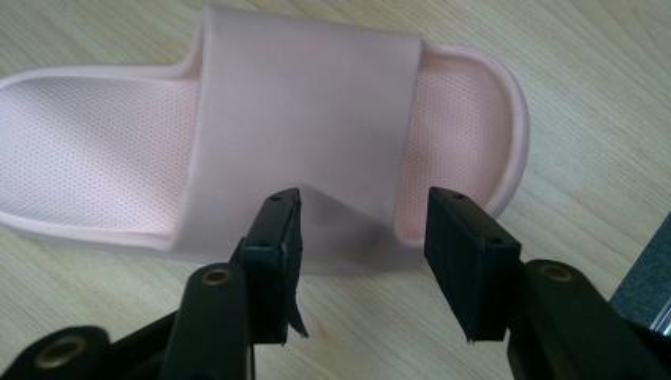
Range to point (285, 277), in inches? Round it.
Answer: 3
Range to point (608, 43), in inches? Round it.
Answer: 7
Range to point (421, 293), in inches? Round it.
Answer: 7
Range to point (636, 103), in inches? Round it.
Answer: 7
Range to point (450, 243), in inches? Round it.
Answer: 3
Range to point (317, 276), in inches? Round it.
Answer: 7
